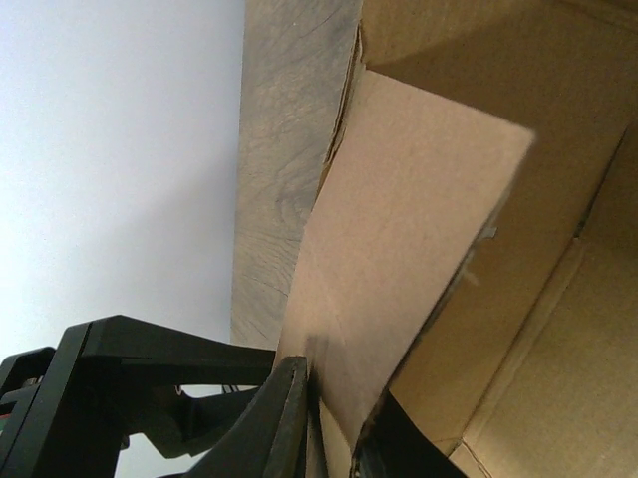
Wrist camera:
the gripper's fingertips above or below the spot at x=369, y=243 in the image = below
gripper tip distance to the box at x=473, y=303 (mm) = 81
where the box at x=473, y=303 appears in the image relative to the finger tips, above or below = above
